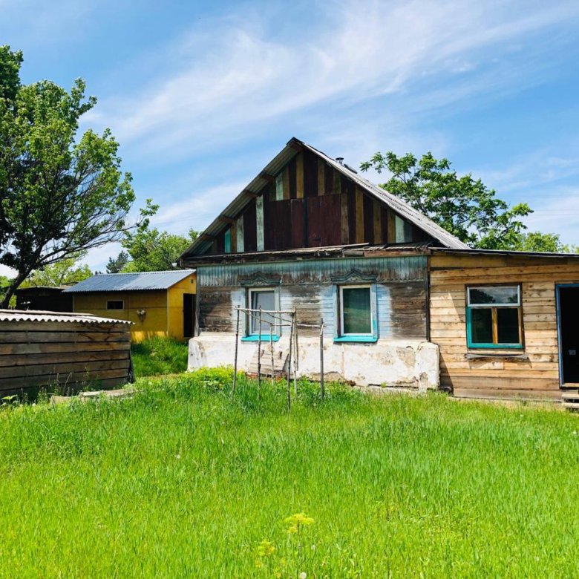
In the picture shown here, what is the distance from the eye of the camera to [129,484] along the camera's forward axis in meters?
5.66

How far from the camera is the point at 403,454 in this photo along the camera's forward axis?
21.5 ft

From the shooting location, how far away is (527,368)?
481 inches

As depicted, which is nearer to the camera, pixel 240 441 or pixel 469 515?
pixel 469 515

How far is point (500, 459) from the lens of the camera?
6.64 m

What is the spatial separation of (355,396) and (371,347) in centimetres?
290

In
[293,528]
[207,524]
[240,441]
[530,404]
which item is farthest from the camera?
[530,404]

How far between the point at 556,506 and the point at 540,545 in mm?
961

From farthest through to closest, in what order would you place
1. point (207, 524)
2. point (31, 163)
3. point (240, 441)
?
point (31, 163), point (240, 441), point (207, 524)

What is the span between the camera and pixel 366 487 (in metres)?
5.60

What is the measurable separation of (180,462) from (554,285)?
31.0 feet

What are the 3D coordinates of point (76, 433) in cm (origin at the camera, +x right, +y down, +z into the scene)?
(-308, 209, 752)

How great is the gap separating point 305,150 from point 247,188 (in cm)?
206

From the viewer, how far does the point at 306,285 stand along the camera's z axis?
15.1 m

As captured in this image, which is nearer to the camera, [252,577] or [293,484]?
[252,577]

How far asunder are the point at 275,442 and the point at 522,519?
334cm

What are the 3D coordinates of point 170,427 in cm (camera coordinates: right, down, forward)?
(-184, 214, 804)

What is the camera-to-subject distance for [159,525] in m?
4.61

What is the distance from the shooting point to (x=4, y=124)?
20.1 meters

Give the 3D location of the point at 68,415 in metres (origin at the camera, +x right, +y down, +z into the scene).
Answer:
(-3.69, 2.10, 8.68)

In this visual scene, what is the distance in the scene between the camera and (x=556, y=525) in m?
4.62

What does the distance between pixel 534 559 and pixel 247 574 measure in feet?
7.25

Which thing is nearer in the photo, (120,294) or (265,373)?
(265,373)
